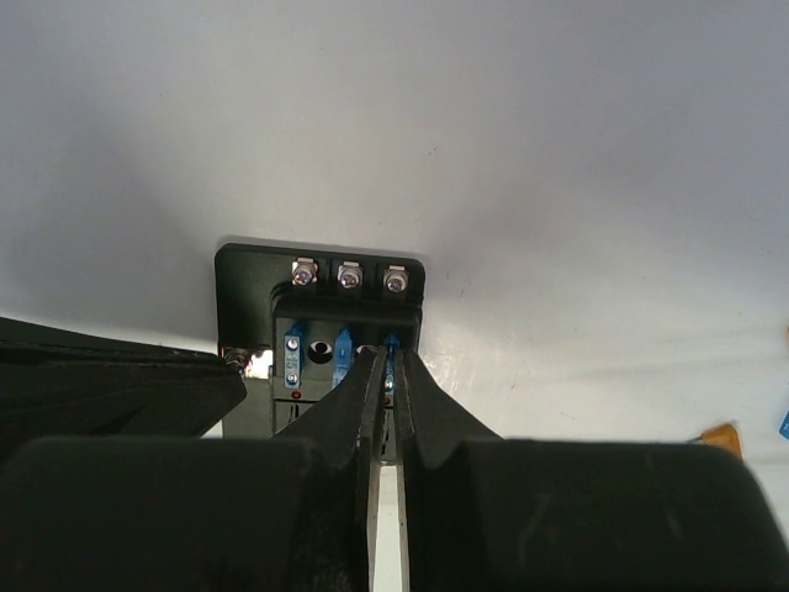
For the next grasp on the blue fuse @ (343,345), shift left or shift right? Left, I think.
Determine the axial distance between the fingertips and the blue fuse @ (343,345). Looks like 0.6cm.
